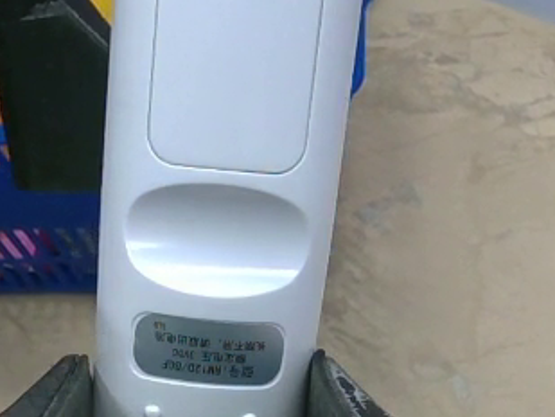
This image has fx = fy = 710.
Is it the spot at x=491, y=187 or the spot at x=381, y=36 that's closer to the camera?
The spot at x=491, y=187.
Estimate the distance between the camera and the spot at x=135, y=123. Report lengths in centimetres.
~12.3 cm.
Compute the depth of the spot at x=20, y=119 in camera coordinates. Report lengths in centimetres.
~20.5 cm.
What distance is the spot at x=417, y=340 from the camera at, in centimetres?
~49.5 cm.
Is the spot at x=518, y=272 or is the spot at x=200, y=365 the farther one from the camera?
The spot at x=518, y=272.
